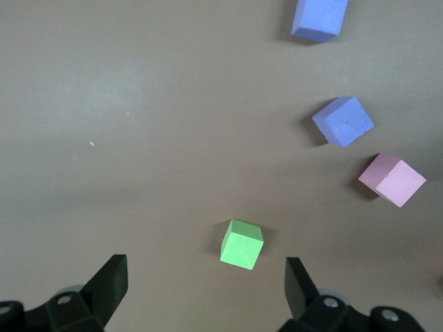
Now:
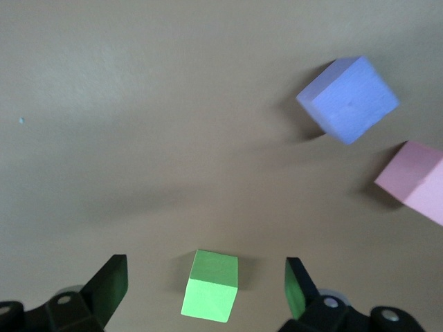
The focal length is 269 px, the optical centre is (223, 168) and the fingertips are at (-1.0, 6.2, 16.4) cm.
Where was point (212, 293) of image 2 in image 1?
[245, 245]
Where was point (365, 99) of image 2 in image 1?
[355, 120]
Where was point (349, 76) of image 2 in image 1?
[346, 107]
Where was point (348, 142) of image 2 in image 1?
[344, 145]
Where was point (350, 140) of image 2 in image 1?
[345, 144]
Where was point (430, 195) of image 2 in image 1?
[391, 185]
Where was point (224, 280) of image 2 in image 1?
[254, 236]
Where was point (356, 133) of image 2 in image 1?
[349, 140]
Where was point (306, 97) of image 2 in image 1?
[319, 117]
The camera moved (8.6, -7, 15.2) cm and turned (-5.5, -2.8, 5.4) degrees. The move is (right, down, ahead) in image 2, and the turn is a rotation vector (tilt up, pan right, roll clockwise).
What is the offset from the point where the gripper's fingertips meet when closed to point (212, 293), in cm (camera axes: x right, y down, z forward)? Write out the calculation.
Match in image 1: (245, 245)
Lens distortion: small
Without the rotation = (245, 245) rotated by (5.5, 2.8, -5.4) degrees = (264, 215)
Disparity in y = 215 - 293 = -78 px
Pixels from centre = 215 - 168 = 47 px
Depth = (focal length × move down - pixels from centre × move ahead) / disparity = (269 × (-7) - 47 × 15.2) / (-78) = (-1883 - 714.4) / (-78) = -2597.4 / (-78) = 33.3 cm
Right of the camera = (x - centre x) × depth / focal length = (212 - 223) × 33.3 / 269 = -1.4 cm
Down from the camera = (y - centre y) × depth / focal length = (293 - 168) × 33.3 / 269 = 15.5 cm
From the fingertips = (right, down, depth) - fingertips = (-1.4, 15.5, 33.3) - (-1.0, 6.2, 16.4) = (-0.4, 9.3, 16.9) cm
Between the fingers? no
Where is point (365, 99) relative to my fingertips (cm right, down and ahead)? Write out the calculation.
Match in image 1: (355, 120)
Lens distortion: small
Without the rotation = (355, 120) rotated by (5.5, 2.8, -5.4) degrees = (369, 78)
Disparity in y = 78 - 99 = -21 px
Pixels from centre = 78 - 168 = -90 px
Depth = (focal length × move down - pixels from centre × move ahead) / disparity = (269 × (-7) - (-90) × 15.2) / (-21) = (-1883 - (-1368)) / (-21) = -515 / (-21) = 24.5 cm
Right of the camera ≈ 13.0 cm
Down from the camera ≈ -6.5 cm
From the fingertips = (right, down, depth) - fingertips = (13.0, -6.5, 24.5) - (-1.0, 6.2, 16.4) = (14.0, -12.7, 8.1) cm
Between the fingers? no
